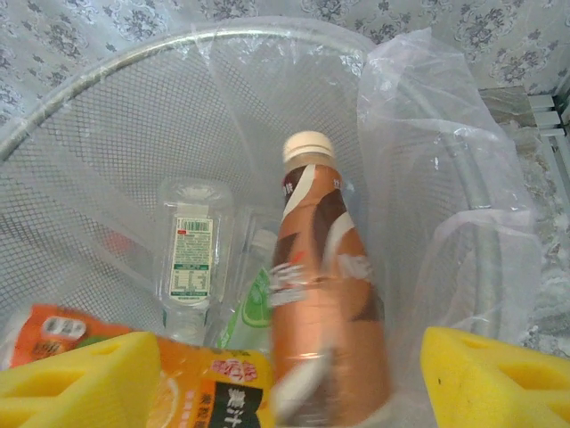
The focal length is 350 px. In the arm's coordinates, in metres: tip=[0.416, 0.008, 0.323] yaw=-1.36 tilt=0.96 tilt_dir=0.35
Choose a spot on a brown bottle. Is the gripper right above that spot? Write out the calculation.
Brown bottle: pixel (329, 347)
Where the gripper would land: (319, 368)
Error right in the picture ≈ 0.005 m
Error up in the picture ≈ 0.008 m
Picture right, in the arm's axes = (cos(yaw), sin(yaw)) = (cos(-1.36), sin(-1.36)) = (0.209, -0.978)
Picture up, in the arm's axes = (-sin(yaw), cos(yaw)) = (0.978, 0.209)
Move = error right * picture right + error up * picture up = 0.005 * (0.209, -0.978) + 0.008 * (0.978, 0.209) = (0.009, -0.003) m
Target = tip + move = (0.416, 0.008) + (0.009, -0.003) = (0.425, 0.005) m
Distance to move = sqrt(0.009^2 + (-0.003)^2) = 0.009 m
Lined up (within 0.02 m)? 0.009 < 0.02, so yes
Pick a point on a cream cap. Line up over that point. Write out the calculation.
Cream cap: pixel (307, 142)
Where the gripper would land: (319, 368)
Error right in the picture ≈ -0.001 m
Error up in the picture ≈ 0.131 m
Picture right, in the arm's axes = (cos(yaw), sin(yaw)) = (cos(-1.36), sin(-1.36)) = (0.209, -0.978)
Picture up, in the arm's axes = (-sin(yaw), cos(yaw)) = (0.978, 0.209)
Move = error right * picture right + error up * picture up = -0.001 * (0.209, -0.978) + 0.131 * (0.978, 0.209) = (0.128, 0.028) m
Target = tip + move = (0.416, 0.008) + (0.128, 0.028) = (0.544, 0.036) m
Distance to move = sqrt(0.128^2 + 0.028^2) = 0.131 m
Lined up before moving (within 0.02 m)? 0.131 >= 0.02, so no
